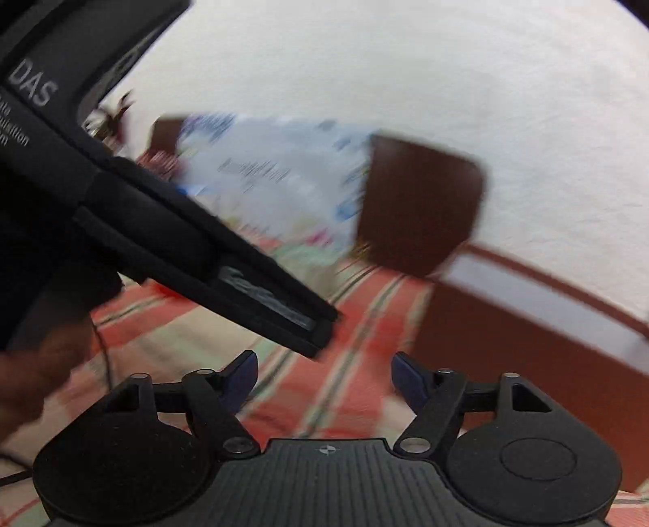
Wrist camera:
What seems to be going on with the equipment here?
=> Handling or setting up hand-held grippers
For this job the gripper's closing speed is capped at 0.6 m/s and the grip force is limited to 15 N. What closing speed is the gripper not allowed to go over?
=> The gripper's closing speed is capped at 0.6 m/s.
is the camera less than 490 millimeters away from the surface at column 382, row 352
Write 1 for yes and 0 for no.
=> 1
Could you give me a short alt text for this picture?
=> A hand holds a black device above a black gripper, with a checked cloth and brown furniture-like shapes blurred behind.
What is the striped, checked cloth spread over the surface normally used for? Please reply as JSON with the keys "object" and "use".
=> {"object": "checked cloth", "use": "covering a surface such as a bed or table"}
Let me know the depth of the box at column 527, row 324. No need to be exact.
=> approx. 143 millimeters
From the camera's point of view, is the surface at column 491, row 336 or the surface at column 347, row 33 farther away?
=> the surface at column 347, row 33
